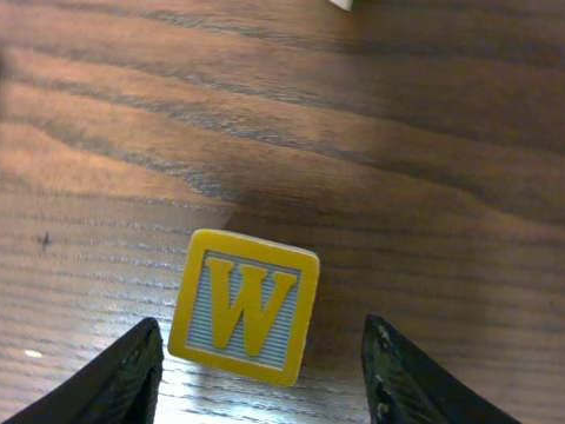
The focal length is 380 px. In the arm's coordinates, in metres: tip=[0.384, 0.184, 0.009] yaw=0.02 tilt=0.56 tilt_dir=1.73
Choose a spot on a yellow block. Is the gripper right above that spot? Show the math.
Yellow block: at (247, 293)
Spot straight below the gripper: (254, 350)
Error right in the image ≈ 0.000 m
Error up in the image ≈ 0.015 m
Image right, in the arm's axes = (cos(yaw), sin(yaw)) = (cos(0.02), sin(0.02)) = (1.000, 0.020)
Image up, in the arm's axes = (-sin(yaw), cos(yaw)) = (-0.020, 1.000)
Move = error right · image right + error up · image up = 0.000 · (1.000, 0.020) + 0.015 · (-0.020, 1.000) = (0.000, 0.015) m
New position = tip + move = (0.384, 0.184) + (0.000, 0.015) = (0.384, 0.199) m
Length of the move = √(0.000² + 0.015²) = 0.015 m
Lined up (within 0.02 m)? 0.015 < 0.02, so yes
